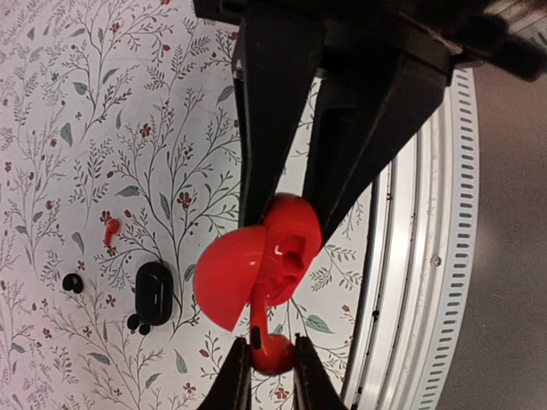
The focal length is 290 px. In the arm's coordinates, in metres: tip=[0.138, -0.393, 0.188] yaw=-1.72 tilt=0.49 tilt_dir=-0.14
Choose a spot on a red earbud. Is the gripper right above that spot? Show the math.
Red earbud: at (273, 350)
Spot straight below the gripper: (273, 263)
Offset right in the image ~ 0.000 m
Offset up in the image ~ 0.006 m (measured in the arm's xy plane; from this camera angle, the point appears below the landing spot)
Image right, in the arm's axes = (cos(yaw), sin(yaw)) = (cos(-1.72), sin(-1.72)) = (-0.149, -0.989)
Image up, in the arm's axes = (-sin(yaw), cos(yaw)) = (0.989, -0.149)
Move = offset right * image right + offset up * image up = 0.000 * (-0.149, -0.989) + 0.006 * (0.989, -0.149) = (0.006, -0.001) m
Goal = tip + move = (0.138, -0.393) + (0.006, -0.001) = (0.144, -0.394) m
Distance to move = sqrt(0.006**2 + (-0.001)**2) = 0.006 m
Lined up (within 0.02 m)? 0.006 < 0.02, so yes
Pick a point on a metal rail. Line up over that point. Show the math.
Metal rail: at (410, 256)
Spot straight below the gripper: (273, 263)
Offset right in the image ~ 0.143 m
Offset up in the image ~ 0.001 m
Image right, in the arm's axes = (cos(yaw), sin(yaw)) = (cos(-1.72), sin(-1.72)) = (-0.149, -0.989)
Image up, in the arm's axes = (-sin(yaw), cos(yaw)) = (0.989, -0.149)
Move = offset right * image right + offset up * image up = 0.143 * (-0.149, -0.989) + 0.001 * (0.989, -0.149) = (-0.020, -0.142) m
Goal = tip + move = (0.138, -0.393) + (-0.020, -0.142) = (0.118, -0.535) m
Distance to move = sqrt((-0.020)**2 + (-0.142)**2) = 0.143 m
Lined up already (within 0.02 m)? 0.143 >= 0.02, so no
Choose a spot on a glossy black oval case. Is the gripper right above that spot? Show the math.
Glossy black oval case: at (154, 293)
Spot straight below the gripper: (273, 263)
Offset right in the image ~ -0.116 m
Offset up in the image ~ -0.031 m
Image right, in the arm's axes = (cos(yaw), sin(yaw)) = (cos(-1.72), sin(-1.72)) = (-0.149, -0.989)
Image up, in the arm's axes = (-sin(yaw), cos(yaw)) = (0.989, -0.149)
Move = offset right * image right + offset up * image up = -0.116 * (-0.149, -0.989) + (-0.031) * (0.989, -0.149) = (-0.013, 0.119) m
Goal = tip + move = (0.138, -0.393) + (-0.013, 0.119) = (0.125, -0.274) m
Distance to move = sqrt((-0.013)**2 + 0.119**2) = 0.120 m
Lined up (within 0.02 m)? 0.120 >= 0.02, so no
